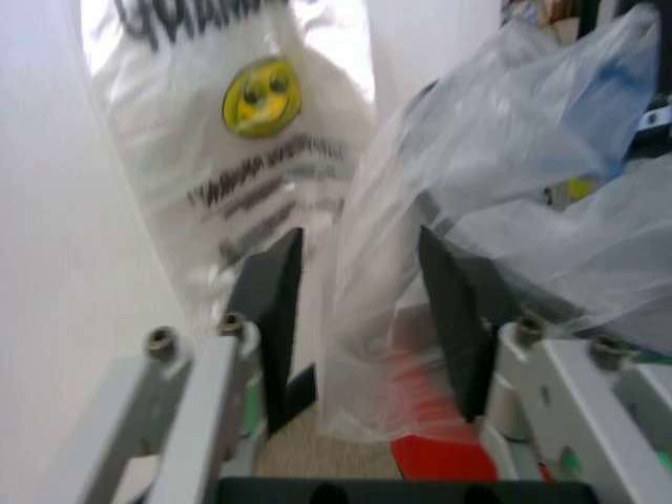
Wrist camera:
Give me the depth of point (185, 207). Report lengths in meters. A rough figure will do. 0.37
Give me the depth of point (172, 161). Report lengths in meters. A rough figure will do. 0.35
Give me the depth of point (290, 453). Report lengths in meters. A rough figure will do. 0.50
